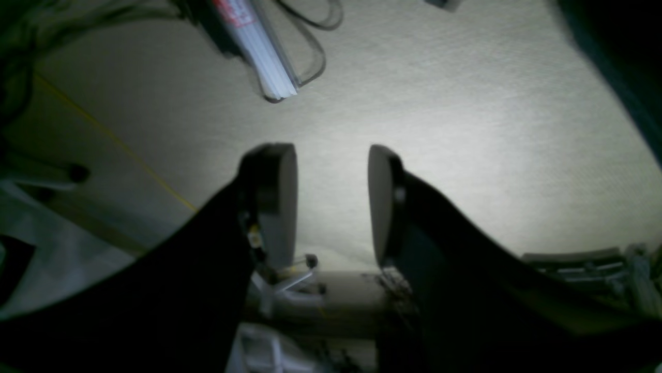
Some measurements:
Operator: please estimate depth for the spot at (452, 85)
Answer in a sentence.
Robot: The distance between the lens and the spot at (452, 85) is 9.3 in.
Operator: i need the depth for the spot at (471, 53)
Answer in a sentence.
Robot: The depth of the spot at (471, 53) is 8.5 in.
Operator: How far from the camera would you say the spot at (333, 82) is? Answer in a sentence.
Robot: Relative to the camera, the spot at (333, 82) sits at a depth of 9.6 in.
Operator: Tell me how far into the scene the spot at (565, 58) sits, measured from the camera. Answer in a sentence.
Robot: The spot at (565, 58) appears at a camera distance of 8.3 in.
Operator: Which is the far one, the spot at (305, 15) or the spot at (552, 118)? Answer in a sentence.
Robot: Of the two, the spot at (305, 15) and the spot at (552, 118), the farther is the spot at (552, 118).
